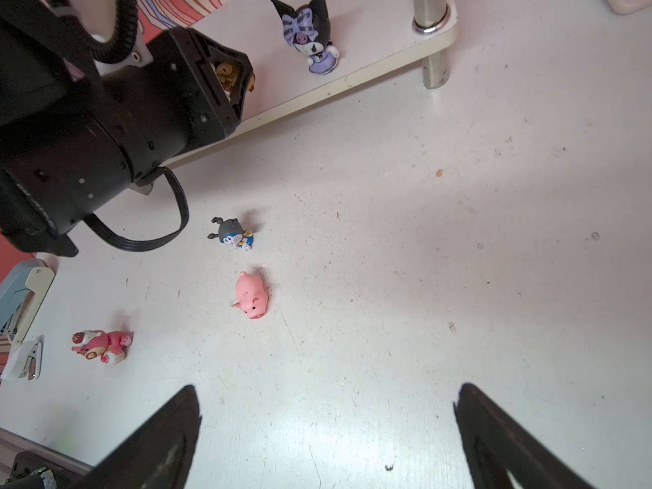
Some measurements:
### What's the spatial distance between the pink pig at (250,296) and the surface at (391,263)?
15.6cm

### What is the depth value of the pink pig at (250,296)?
30.4cm

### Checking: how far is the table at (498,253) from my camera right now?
23.9cm

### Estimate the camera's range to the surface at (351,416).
25.5cm

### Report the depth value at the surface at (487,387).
22.0cm

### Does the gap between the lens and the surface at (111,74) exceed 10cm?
yes

